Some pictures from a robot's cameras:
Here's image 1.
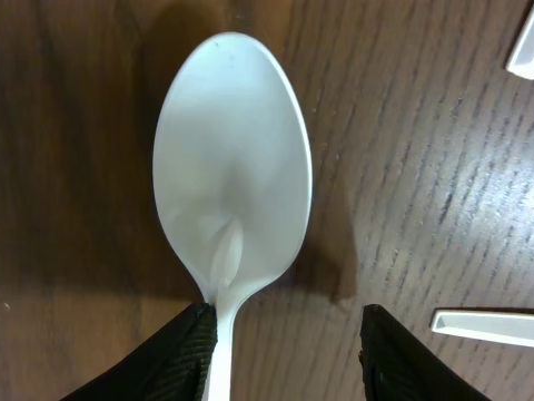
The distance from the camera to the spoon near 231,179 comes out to 8.9 cm.
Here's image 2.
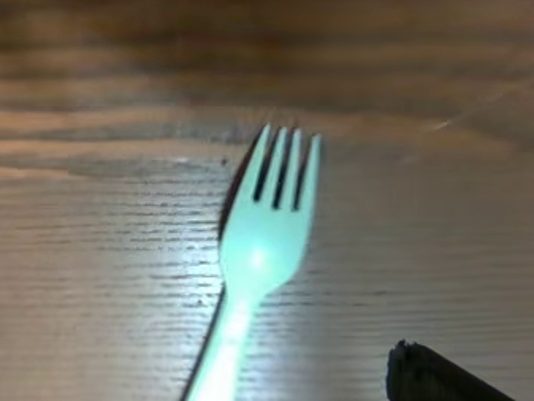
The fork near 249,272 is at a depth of 16.3 cm.
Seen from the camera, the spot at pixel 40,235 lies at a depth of 16.4 cm.
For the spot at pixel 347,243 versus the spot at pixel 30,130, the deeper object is the spot at pixel 347,243.
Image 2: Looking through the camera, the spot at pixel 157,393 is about 18.8 cm away.
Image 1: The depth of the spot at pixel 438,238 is 9.5 cm.
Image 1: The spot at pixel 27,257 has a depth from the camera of 10.4 cm.
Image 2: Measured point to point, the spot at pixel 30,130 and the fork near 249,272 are 8.2 cm apart.
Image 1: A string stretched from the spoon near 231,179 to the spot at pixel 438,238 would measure 5.7 cm.
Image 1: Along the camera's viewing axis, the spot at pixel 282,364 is 11.4 cm out.
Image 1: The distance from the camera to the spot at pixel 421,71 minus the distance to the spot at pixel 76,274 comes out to -2.5 cm.
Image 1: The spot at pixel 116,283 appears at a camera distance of 10.5 cm.
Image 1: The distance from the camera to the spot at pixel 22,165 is 9.3 cm.
